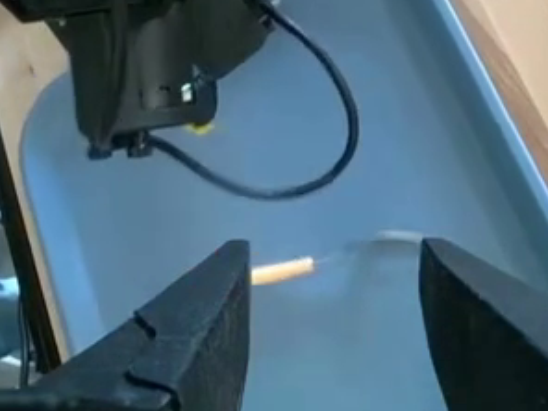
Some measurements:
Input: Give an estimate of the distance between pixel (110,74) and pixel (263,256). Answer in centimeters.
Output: 20
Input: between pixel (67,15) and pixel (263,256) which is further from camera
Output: pixel (263,256)
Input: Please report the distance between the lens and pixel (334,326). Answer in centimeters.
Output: 41
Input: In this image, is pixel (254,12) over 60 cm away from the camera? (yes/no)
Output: No
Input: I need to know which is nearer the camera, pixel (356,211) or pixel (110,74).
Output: pixel (110,74)
